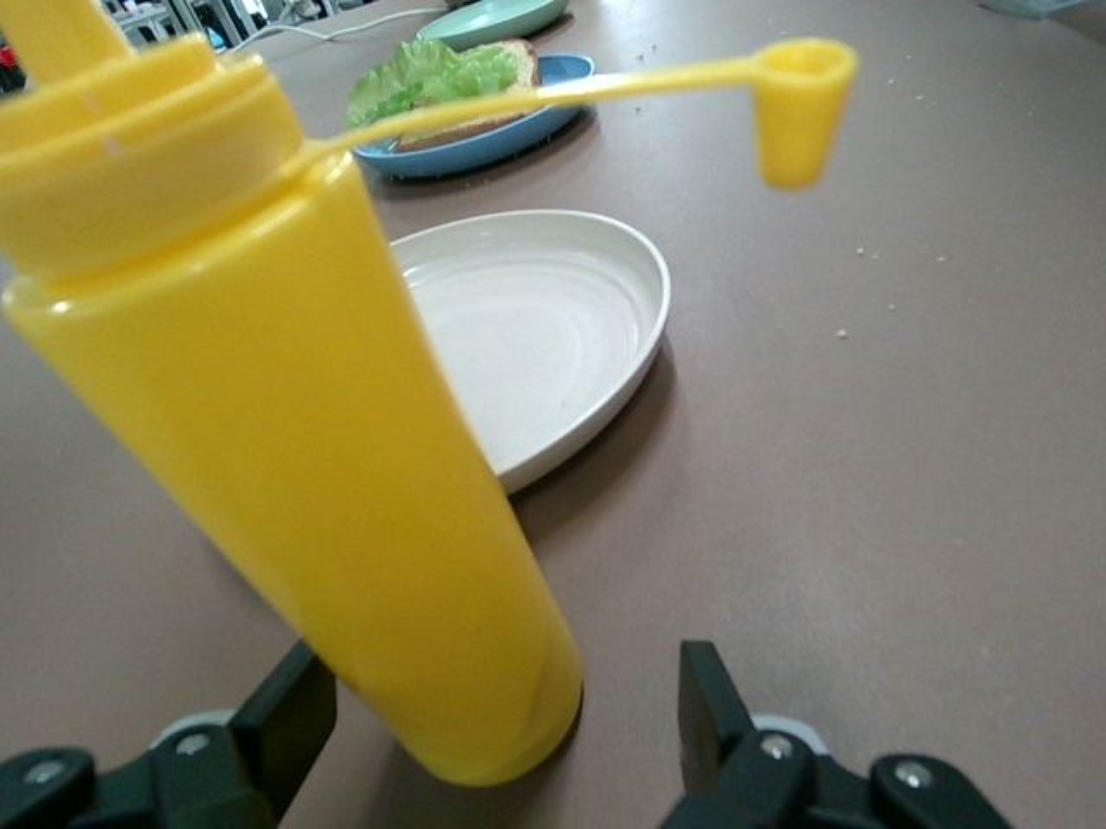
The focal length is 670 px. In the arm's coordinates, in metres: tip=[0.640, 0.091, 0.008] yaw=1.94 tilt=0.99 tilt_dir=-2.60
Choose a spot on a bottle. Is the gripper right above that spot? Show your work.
Bottle: at (330, 432)
Where the gripper would land: (513, 660)
Offset right in the picture ≈ 0.005 m (measured in the arm's xy plane; from this camera angle, the point appears left of the landing spot)
Offset up in the picture ≈ -0.019 m (measured in the arm's xy plane; from this camera angle, the point appears above the landing spot)
Picture right, in the arm's axes = (cos(yaw), sin(yaw)) = (cos(1.94), sin(1.94)) = (-0.361, 0.933)
Picture up, in the arm's axes = (-sin(yaw), cos(yaw)) = (-0.933, -0.361)
Move = offset right × picture right + offset up × picture up = 0.005 × (-0.361, 0.933) + (-0.019) × (-0.933, -0.361) = (0.016, 0.012) m
Goal = tip + move = (0.640, 0.091) + (0.016, 0.012) = (0.656, 0.103) m
Distance to move = √(0.016² + 0.012²) = 0.02000 m
Lined up (within 0.02 m)? 0.02000 ≥ 0.02, so no
